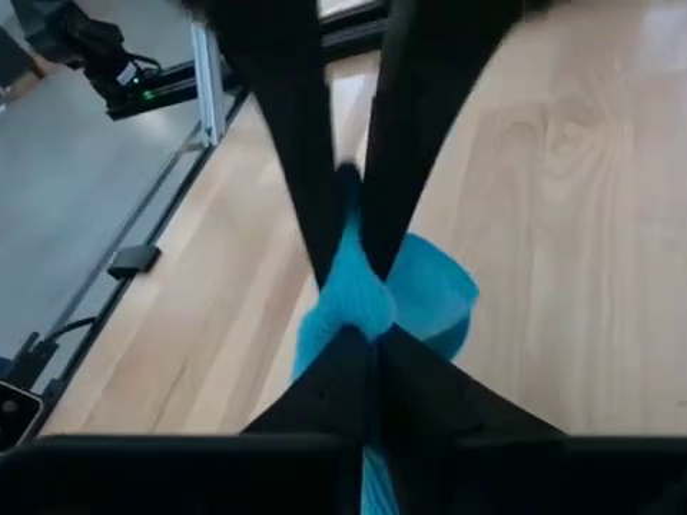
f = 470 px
**Question:** The spot at pixel 666,402 and the spot at pixel 432,361: which is further from the camera?
Options: the spot at pixel 432,361 | the spot at pixel 666,402
**Answer:** the spot at pixel 666,402

**Question:** Give me the range from the camera to the spot at pixel 528,269.
Options: 4.8in | 1.2in | 2.4in | 9.8in
**Answer:** 9.8in

**Question:** The spot at pixel 475,103 to the spot at pixel 67,269, how far?
Options: 92.5in | 50.4in
**Answer:** 92.5in

**Question:** For the spot at pixel 30,233 and the spot at pixel 475,103, which is farther from the camera?
Options: the spot at pixel 475,103 | the spot at pixel 30,233
**Answer:** the spot at pixel 30,233

**Question:** Work out how far the spot at pixel 282,422 is from the camera's viewpoint.
Options: 0.6in | 1.1in | 4.9in | 2.4in
**Answer:** 2.4in

**Question:** From this vantage point, how far off is the spot at pixel 67,269?
Options: 431.4in | 86.4in | 252.4in | 147.6in
**Answer:** 86.4in

**Question:** Distance between the spot at pixel 528,269 and the spot at pixel 30,233 please
Options: 122.2in | 250.8in | 514.7in | 1056.2in
**Answer:** 122.2in

**Question:** In the actual world, the spot at pixel 432,361 is how far from the spot at pixel 666,402?
Options: 13.2in | 27.6in | 6.3in | 3.0in
**Answer:** 6.3in

